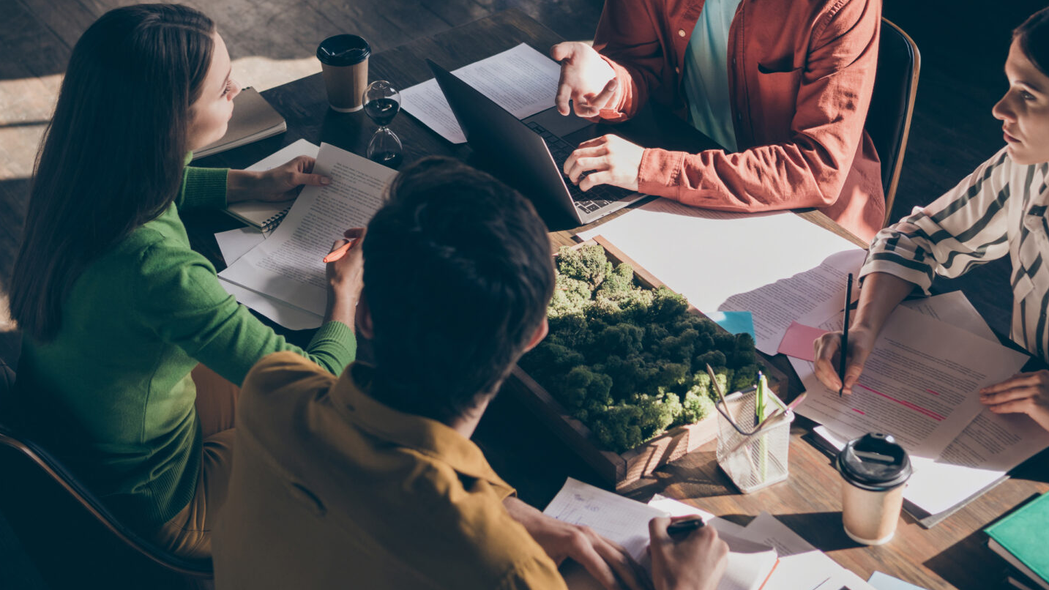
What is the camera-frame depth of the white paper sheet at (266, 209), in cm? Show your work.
Opposite edges: (299, 138), (250, 225)
Actual size across the view ≈ 16.5 cm
Size in the image = √((299 - 250)² + (225 - 138)²) = 100 px
Focal length ≈ 1450 px
Distance = focal length × actual size / size in the image = 1450 × 16.5 / 100 = 239.2 cm
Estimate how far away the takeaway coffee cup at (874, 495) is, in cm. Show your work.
Opposite edges: (870, 432), (881, 543)
Actual size across the view ≈ 13.6 cm
Size in the image = √((881 - 870)² + (543 - 432)²) = 112 px
Distance = focal length × actual size / size in the image = 1450 × 13.6 / 112 = 176.1 cm
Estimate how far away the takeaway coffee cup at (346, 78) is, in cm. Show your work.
Opposite edges: (343, 34), (343, 112)
Actual size across the view ≈ 14.2 cm
Size in the image = 112 - 34 = 78 px
Distance = focal length × actual size / size in the image = 1450 × 14.2 / 78 = 264.0 cm
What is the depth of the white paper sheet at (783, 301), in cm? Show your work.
Opposite edges: (757, 348), (862, 249)
Actual size across the view ≈ 22.0 cm
Size in the image = √((862 - 757)² + (348 - 249)²) = 144 px
Distance = focal length × actual size / size in the image = 1450 × 22.0 / 144 = 221.5 cm
